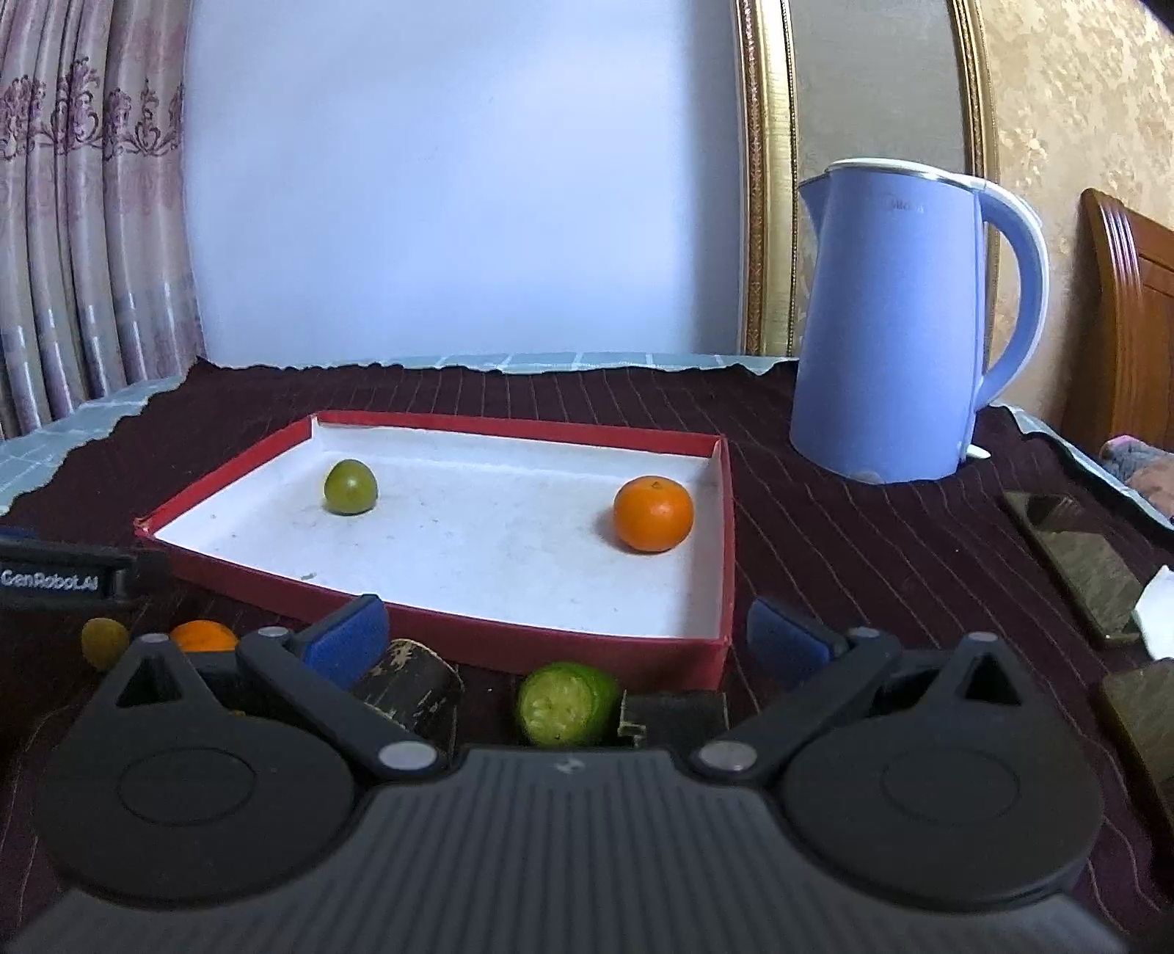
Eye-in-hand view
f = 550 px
Q: After spinning the image a half circle, would the blue kettle lie right or left of centre?
A: Left.
Q: If the wrist rolled 180 degrees so the camera is upside down, would the orange at column 652, row 514 show up to the left or right of the green fruit at column 351, row 488?
A: Left.
Q: To set a cup down as far from the blue kettle as possible, which side of the image should it go on, right or left?
A: Left.
Q: If something struck the green fruit at column 351, row 488 on its left as seen in the photo, would the green fruit at column 351, row 488 move toward the middle or the edge of the frame?
A: The middle.
